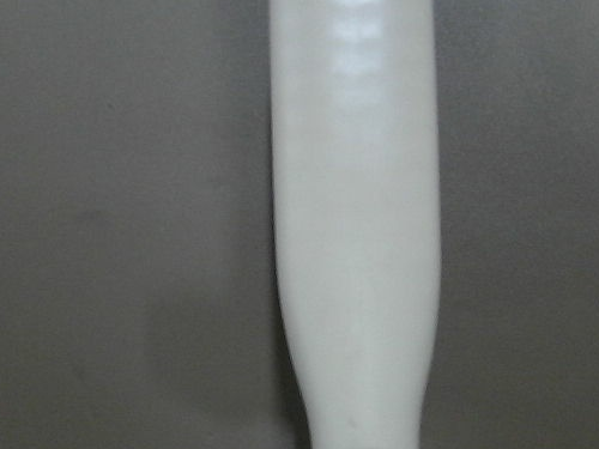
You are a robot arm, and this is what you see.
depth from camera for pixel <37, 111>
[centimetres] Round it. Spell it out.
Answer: twenty-one centimetres
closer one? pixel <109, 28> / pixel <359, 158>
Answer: pixel <359, 158>
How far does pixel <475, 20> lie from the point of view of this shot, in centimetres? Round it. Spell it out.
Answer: nineteen centimetres
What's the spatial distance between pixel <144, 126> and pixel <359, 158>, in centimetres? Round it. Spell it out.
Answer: eleven centimetres
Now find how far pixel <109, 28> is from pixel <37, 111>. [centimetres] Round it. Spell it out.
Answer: four centimetres
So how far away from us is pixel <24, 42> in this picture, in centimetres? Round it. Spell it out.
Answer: twenty-one centimetres
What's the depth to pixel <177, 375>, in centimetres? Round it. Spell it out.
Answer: twenty centimetres
